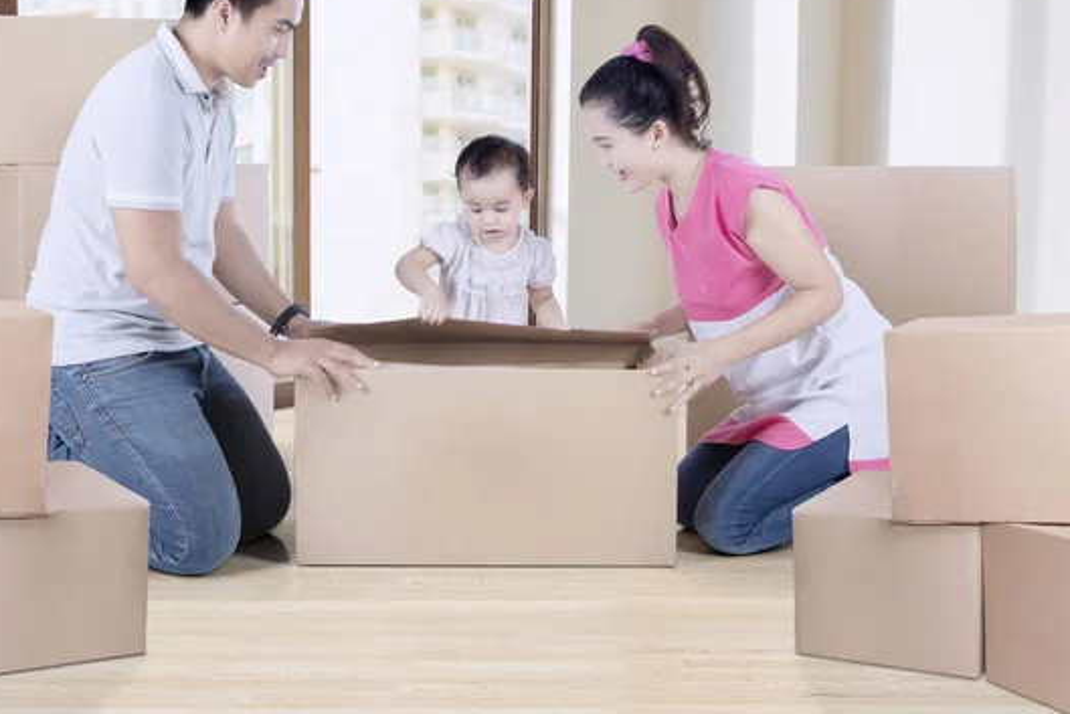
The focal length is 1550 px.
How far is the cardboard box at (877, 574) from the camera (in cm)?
169.7
